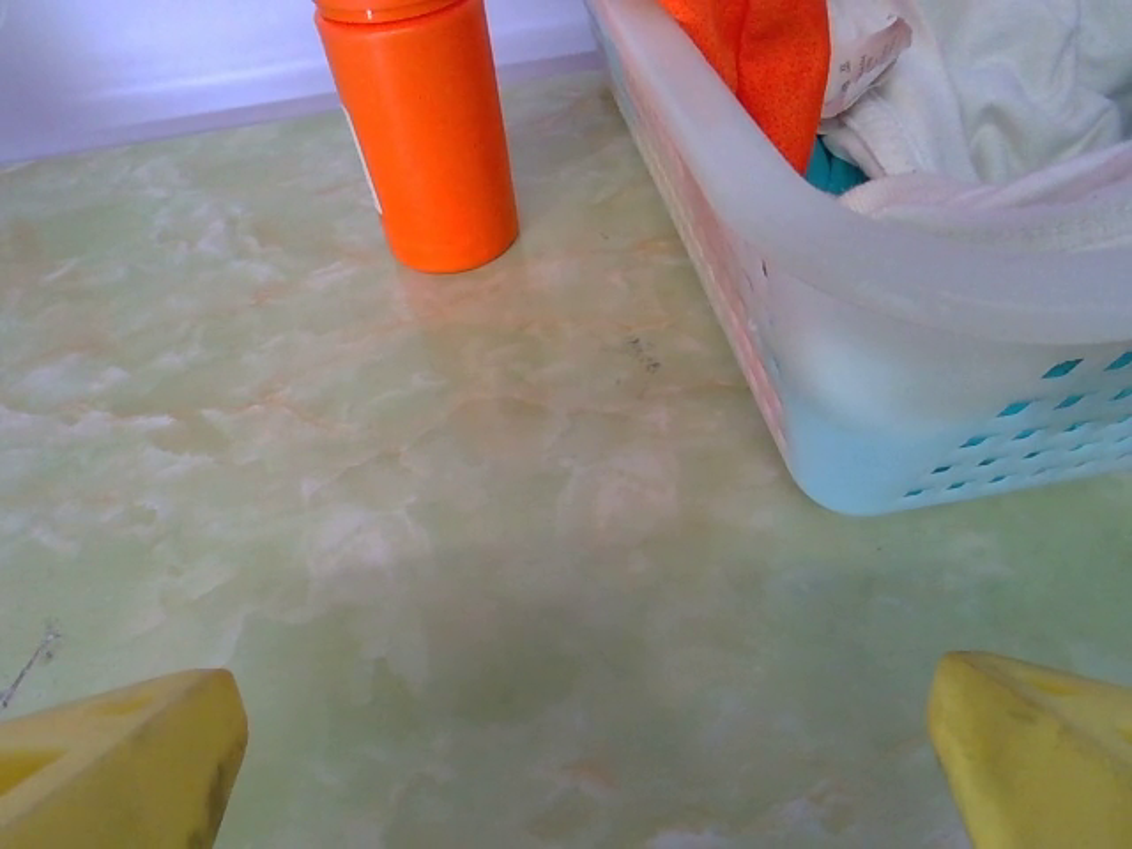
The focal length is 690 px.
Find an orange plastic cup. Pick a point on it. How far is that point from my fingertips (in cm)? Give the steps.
Where the fingertips would meet: at (584, 695), depth ≈ 9.3 cm
Orange plastic cup: at (421, 133), depth ≈ 22.1 cm
Forward = object depth - fingertip depth = 22.1 - 9.3 = 12.8 cm
Right of the fingertips ≈ -5.0 cm
Down from the fingertips ≈ -13.1 cm
Total distance = √(forward² + right² + down²) = √(12.8² + (-5.0)² + (-13.1)²) = 19.0 cm
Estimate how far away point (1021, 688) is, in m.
0.08
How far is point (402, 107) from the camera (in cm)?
21.4
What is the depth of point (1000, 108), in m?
0.16
